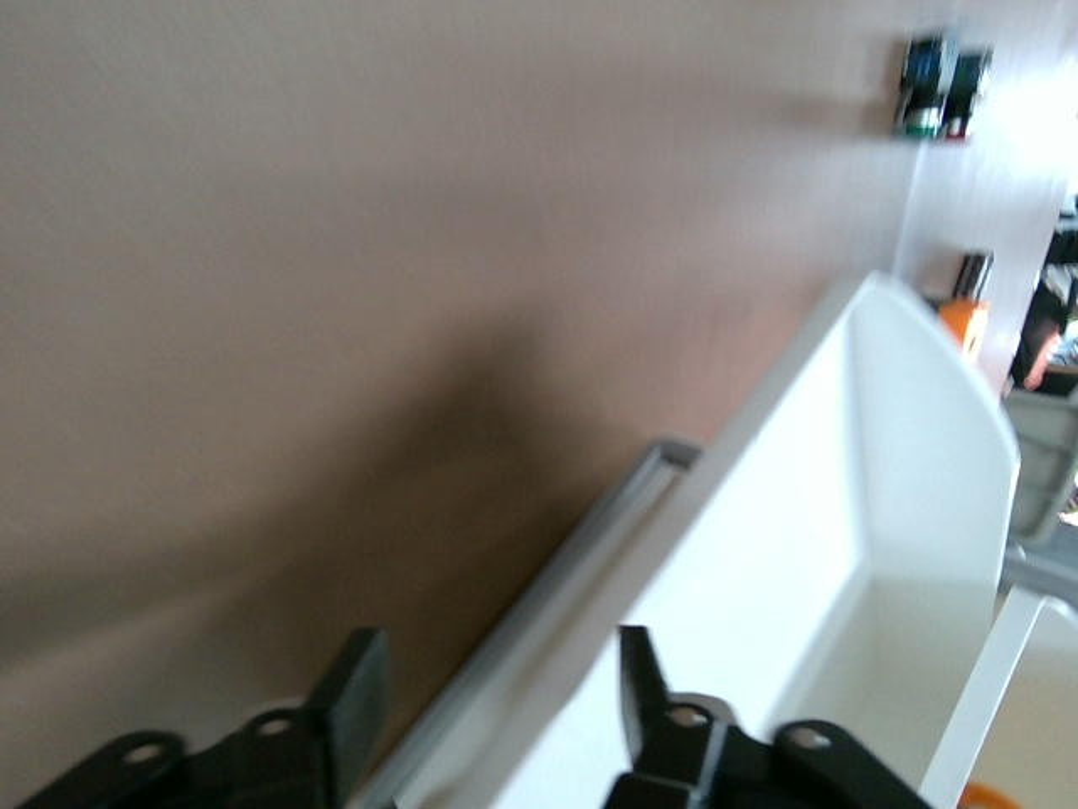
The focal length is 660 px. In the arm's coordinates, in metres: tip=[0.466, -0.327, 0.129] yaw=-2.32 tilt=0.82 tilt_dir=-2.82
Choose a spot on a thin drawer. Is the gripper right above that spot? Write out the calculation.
Thin drawer: pixel (811, 555)
Where the gripper would land: (276, 466)
Gap right in the image ≈ 0.206 m
Gap up in the image ≈ -0.085 m
Image right, in the arm's axes = (cos(yaw), sin(yaw)) = (cos(-2.32), sin(-2.32)) = (-0.681, -0.732)
Image up, in the arm's axes = (-sin(yaw), cos(yaw)) = (0.732, -0.681)
Move = gap right × image right + gap up × image up = 0.206 × (-0.681, -0.732) + (-0.085) × (0.732, -0.681) = (-0.203, -0.093) m
New position = tip + move = (0.466, -0.327) + (-0.203, -0.093) = (0.263, -0.420) m
Distance to move = √((-0.203)² + (-0.093)²) = 0.223 m
Lined up (within 0.02 m)? 0.223 ≥ 0.02, so no
